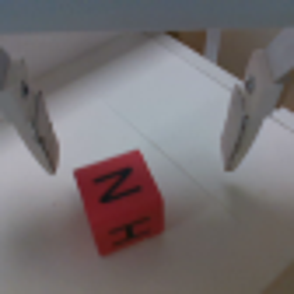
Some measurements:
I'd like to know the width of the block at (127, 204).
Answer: The real width of the block at (127, 204) is roughly 2.9 cm.
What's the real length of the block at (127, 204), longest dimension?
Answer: The length of the block at (127, 204) is about 4.2 cm.
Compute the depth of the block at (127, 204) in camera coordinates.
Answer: The block at (127, 204) appears at a camera distance of 15.5 cm.
